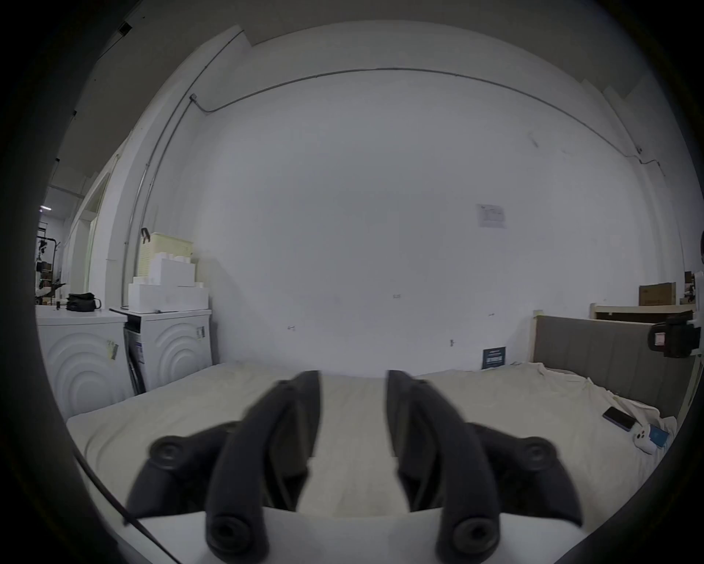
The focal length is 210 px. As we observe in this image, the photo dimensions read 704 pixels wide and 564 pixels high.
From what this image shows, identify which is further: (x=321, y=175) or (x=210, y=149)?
(x=210, y=149)

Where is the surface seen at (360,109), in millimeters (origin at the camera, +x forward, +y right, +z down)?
(1308, 64, -1403)

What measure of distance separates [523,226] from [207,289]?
2275 mm

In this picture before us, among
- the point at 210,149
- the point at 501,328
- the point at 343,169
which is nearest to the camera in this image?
the point at 501,328

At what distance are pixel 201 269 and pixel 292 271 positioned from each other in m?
0.847

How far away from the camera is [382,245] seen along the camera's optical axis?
120.9 centimetres

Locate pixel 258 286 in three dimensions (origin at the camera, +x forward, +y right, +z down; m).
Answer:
(1.296, -0.627, 0.024)

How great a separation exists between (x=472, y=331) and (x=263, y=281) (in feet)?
4.448

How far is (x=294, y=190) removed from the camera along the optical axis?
4.307 ft

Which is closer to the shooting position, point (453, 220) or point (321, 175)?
point (453, 220)

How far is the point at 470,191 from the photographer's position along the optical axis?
3.800 feet

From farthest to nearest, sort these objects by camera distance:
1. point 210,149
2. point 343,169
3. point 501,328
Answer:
1. point 210,149
2. point 343,169
3. point 501,328

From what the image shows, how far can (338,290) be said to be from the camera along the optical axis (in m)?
1.222

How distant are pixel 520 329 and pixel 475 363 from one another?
39.2cm

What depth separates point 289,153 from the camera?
1349 millimetres

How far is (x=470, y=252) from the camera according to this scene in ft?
3.730

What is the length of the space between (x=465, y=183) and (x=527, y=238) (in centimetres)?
58.3

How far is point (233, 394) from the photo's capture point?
0.736 metres

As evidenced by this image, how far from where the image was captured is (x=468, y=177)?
116.5cm

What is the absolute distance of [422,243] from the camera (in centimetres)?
117.9

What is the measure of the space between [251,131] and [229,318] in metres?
1.650

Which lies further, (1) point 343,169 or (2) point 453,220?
(1) point 343,169

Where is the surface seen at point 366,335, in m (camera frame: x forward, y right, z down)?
(1.180, 0.082, 0.304)
